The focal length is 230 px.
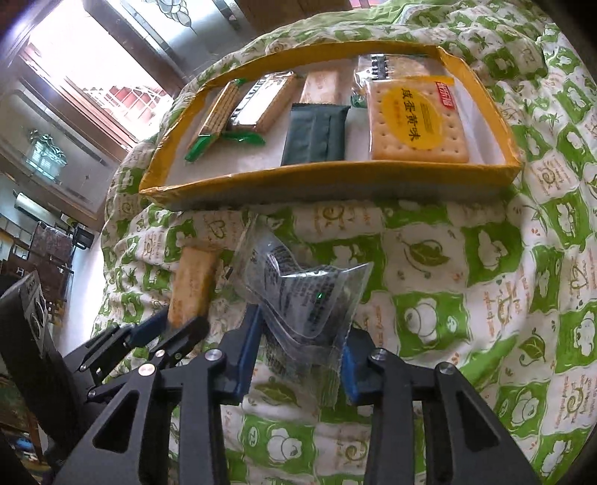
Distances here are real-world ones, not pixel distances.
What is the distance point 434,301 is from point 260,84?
257 millimetres

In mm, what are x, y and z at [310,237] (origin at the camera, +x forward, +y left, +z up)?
(136, -8, 8)

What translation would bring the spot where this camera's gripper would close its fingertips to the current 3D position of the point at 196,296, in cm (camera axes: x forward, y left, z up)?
(3.1, 7.7, 0.2)

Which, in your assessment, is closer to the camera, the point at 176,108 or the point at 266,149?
the point at 266,149

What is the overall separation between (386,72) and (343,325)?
0.703 ft

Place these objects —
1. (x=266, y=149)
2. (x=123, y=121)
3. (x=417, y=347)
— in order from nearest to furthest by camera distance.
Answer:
(x=417, y=347)
(x=266, y=149)
(x=123, y=121)

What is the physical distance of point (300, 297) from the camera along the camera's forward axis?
0.100m

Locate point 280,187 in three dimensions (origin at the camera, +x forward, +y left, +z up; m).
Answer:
(0.133, 0.009, 0.038)

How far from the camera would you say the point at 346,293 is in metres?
0.093

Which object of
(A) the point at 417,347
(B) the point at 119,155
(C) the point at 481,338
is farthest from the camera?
(B) the point at 119,155

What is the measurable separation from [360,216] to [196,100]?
0.256 m

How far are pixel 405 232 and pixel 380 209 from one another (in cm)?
2.0

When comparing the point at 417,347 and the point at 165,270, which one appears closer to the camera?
the point at 417,347

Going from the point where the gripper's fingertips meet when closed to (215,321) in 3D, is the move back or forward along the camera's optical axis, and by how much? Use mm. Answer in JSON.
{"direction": "forward", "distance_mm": 26}

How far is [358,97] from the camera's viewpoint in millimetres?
157

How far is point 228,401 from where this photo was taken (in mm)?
61

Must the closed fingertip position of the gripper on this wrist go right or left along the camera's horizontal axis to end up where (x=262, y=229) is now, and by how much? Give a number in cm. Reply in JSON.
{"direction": "left", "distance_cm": 2.3}

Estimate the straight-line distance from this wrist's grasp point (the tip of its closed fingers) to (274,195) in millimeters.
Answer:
76

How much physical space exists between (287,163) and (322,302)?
0.366ft

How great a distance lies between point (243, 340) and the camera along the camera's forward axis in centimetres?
8.7

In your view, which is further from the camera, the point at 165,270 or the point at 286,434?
the point at 165,270

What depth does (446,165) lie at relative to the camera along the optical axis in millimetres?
89

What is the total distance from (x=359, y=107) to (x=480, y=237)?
0.138 meters

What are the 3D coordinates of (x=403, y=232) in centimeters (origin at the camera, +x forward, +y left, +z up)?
(11.7, -5.9, 1.0)

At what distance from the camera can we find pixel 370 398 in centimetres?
6.0

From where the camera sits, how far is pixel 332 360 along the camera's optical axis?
0.094 meters

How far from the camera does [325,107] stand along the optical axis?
165 millimetres
